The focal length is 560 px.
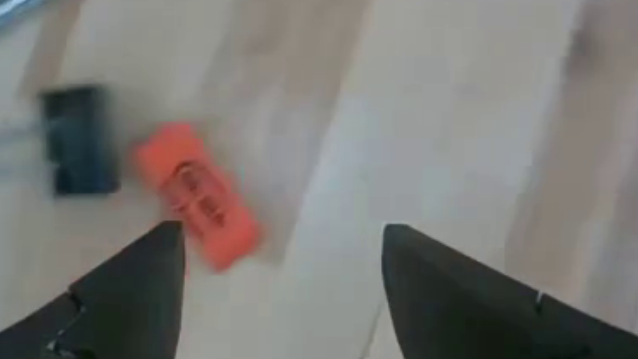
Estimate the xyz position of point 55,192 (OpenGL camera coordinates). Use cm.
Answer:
(-7.7, -0.4, -15.3)

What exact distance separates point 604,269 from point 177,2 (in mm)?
204

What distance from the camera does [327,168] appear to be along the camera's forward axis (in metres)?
0.195

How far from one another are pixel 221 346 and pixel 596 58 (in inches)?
7.29

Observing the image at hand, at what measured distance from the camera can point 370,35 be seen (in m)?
0.197

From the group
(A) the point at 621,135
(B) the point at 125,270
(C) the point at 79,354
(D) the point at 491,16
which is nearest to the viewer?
(C) the point at 79,354

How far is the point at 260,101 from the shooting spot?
18.3cm

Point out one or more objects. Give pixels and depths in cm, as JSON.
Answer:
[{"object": "black binder clip", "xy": [79, 141], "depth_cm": 15.1}]

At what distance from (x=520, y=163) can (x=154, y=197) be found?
0.142 metres

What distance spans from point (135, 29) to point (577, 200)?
18.6cm

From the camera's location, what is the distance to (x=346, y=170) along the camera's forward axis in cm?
19.8

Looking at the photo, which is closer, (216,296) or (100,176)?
(100,176)

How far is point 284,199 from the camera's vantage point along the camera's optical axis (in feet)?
0.623

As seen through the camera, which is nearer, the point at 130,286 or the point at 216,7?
the point at 130,286

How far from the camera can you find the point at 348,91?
7.70 inches

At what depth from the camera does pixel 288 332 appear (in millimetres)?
195

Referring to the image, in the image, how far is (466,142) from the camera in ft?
0.715

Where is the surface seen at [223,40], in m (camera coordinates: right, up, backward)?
(-0.031, 0.045, -0.175)
